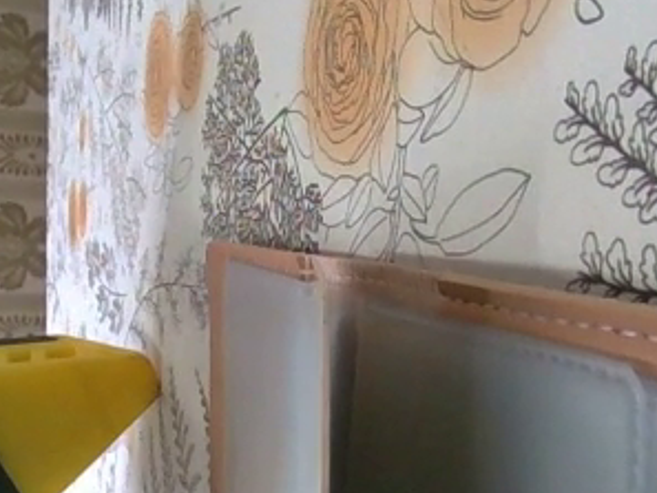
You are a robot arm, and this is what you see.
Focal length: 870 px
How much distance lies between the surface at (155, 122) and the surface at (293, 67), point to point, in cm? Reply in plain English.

I'd say 12.2 centimetres.

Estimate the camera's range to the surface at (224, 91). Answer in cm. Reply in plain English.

That's 20.9 centimetres.

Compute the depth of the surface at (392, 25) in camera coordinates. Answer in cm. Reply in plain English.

Maybe 13.1 centimetres.

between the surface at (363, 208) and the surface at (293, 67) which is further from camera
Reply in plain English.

It would be the surface at (293, 67).

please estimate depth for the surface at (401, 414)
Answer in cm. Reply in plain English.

Its depth is about 11.2 centimetres.

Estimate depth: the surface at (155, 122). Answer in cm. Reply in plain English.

28.0 centimetres or so.

